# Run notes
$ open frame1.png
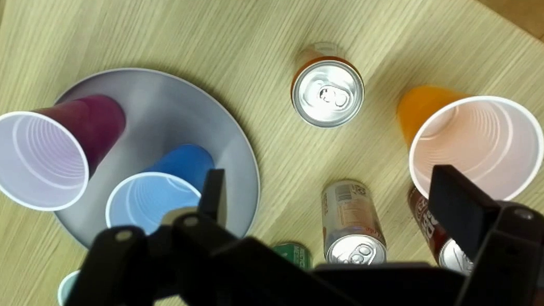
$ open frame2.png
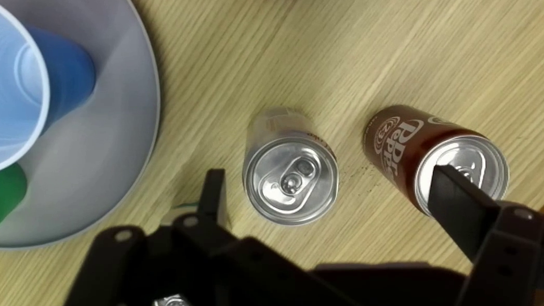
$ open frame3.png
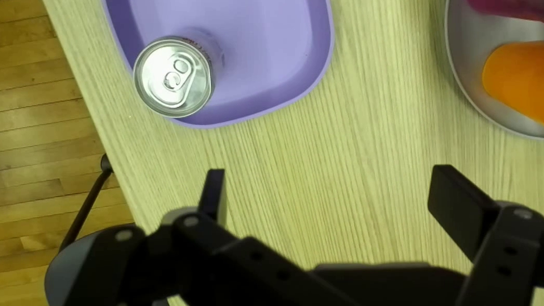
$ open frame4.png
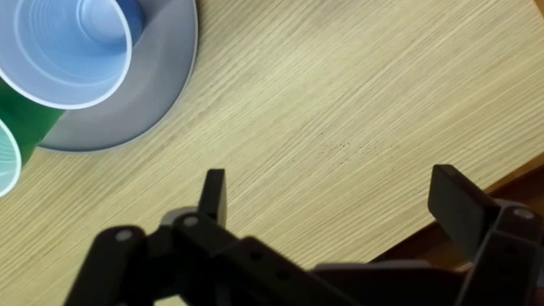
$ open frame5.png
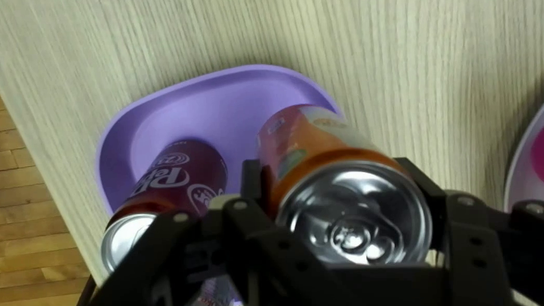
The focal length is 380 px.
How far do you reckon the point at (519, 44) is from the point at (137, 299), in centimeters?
28.9

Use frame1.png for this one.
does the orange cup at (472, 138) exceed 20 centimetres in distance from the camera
yes

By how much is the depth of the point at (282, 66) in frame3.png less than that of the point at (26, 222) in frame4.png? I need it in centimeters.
8.8

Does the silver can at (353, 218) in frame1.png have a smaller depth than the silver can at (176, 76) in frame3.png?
no

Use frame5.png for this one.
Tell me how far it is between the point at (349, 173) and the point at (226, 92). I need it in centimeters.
17.1

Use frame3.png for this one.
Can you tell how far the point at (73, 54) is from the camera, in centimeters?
35.5

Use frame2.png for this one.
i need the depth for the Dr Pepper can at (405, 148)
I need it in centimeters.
24.1

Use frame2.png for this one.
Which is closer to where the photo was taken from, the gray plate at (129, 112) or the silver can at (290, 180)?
silver can

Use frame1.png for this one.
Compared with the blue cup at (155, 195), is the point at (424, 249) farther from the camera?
yes

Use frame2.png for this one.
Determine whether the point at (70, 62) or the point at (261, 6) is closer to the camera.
point at (70, 62)

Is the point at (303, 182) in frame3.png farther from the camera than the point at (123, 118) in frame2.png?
yes

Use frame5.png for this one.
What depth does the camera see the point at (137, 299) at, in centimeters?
8.5

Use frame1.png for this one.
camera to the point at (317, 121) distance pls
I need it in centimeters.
30.1

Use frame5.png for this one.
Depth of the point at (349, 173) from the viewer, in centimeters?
12.6

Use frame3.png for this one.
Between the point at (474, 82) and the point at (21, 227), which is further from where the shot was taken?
point at (21, 227)

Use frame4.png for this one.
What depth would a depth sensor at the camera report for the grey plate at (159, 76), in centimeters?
37.0

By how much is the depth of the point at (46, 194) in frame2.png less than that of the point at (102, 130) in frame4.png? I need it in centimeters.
7.4

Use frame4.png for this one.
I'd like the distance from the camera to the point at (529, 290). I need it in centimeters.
8.5

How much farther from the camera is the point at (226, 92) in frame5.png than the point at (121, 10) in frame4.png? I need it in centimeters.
4.5

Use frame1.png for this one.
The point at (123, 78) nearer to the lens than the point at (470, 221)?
no

